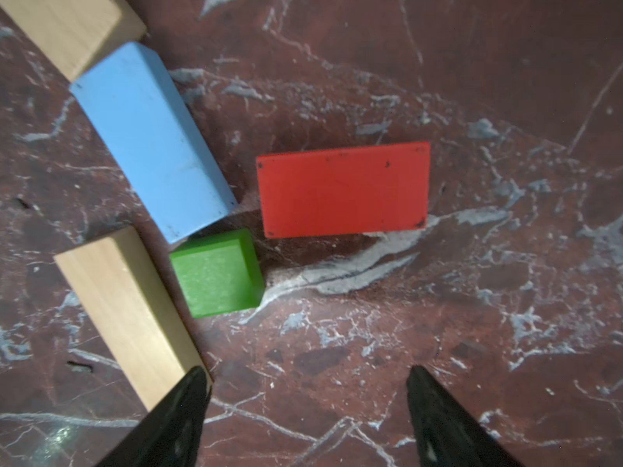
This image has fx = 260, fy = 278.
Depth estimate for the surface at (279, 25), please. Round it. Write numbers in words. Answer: four inches
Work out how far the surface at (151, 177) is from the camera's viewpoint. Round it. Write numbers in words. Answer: four inches
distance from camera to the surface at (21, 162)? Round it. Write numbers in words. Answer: four inches
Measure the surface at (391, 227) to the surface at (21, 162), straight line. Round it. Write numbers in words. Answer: six inches
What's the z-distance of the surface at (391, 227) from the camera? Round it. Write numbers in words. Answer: four inches
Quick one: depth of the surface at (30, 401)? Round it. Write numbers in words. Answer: six inches
